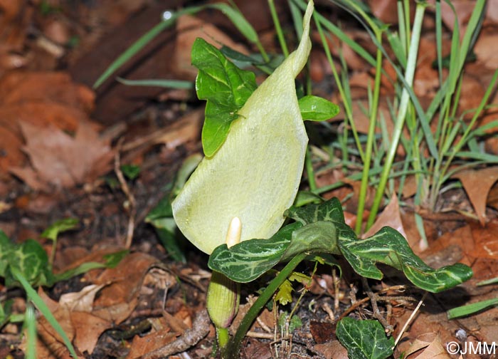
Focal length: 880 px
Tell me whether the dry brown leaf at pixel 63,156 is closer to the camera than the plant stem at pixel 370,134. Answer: No
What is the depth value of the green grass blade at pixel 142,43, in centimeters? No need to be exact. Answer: 74 cm
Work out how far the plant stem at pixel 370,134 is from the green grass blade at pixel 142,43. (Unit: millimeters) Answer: 210 mm
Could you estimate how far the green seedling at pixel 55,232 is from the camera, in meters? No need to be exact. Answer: 0.77 m
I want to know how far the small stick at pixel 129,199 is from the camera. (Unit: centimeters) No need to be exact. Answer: 78 cm
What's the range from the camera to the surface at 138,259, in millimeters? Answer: 737 mm
